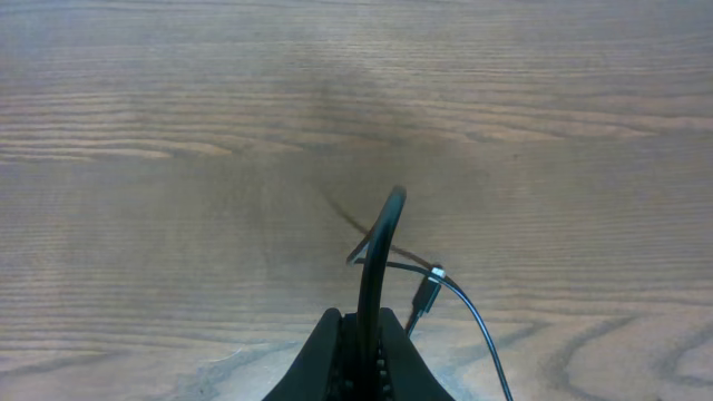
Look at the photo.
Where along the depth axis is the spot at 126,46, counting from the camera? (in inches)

Looks like 15.8 in.

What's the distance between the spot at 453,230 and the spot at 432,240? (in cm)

Just about 2.3 cm.

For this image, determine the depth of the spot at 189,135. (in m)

Around 0.368 m.

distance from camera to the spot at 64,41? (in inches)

The depth is 15.8 in.

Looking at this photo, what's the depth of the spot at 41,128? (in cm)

It's roughly 36.6 cm from the lens.

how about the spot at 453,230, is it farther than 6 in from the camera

Yes.

